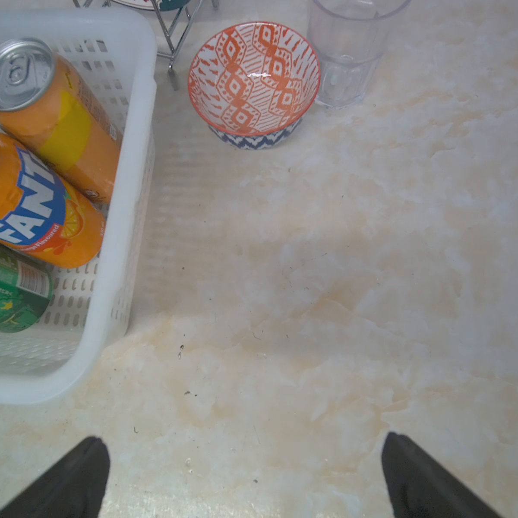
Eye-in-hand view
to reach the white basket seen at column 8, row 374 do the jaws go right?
Nope.
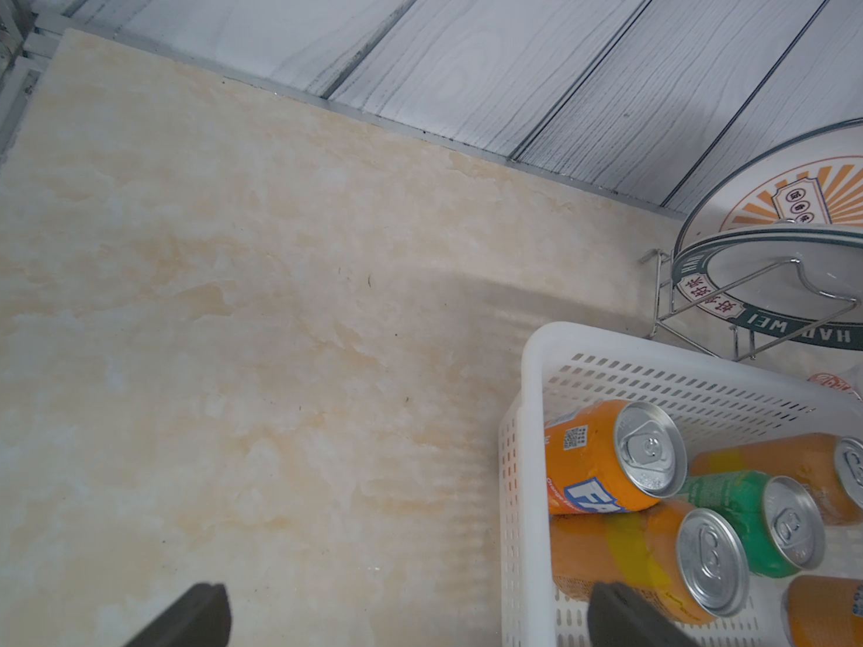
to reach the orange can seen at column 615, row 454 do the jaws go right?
Yep.
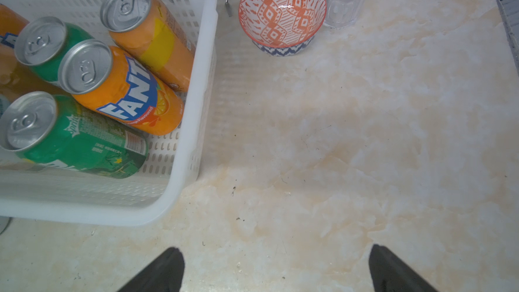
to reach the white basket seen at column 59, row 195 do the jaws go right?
Nope.
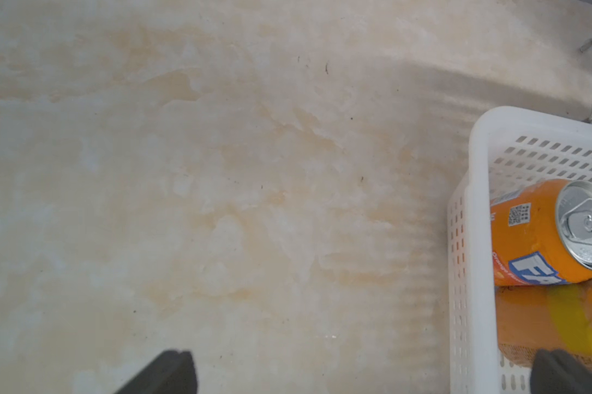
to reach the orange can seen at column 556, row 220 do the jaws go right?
Yep.
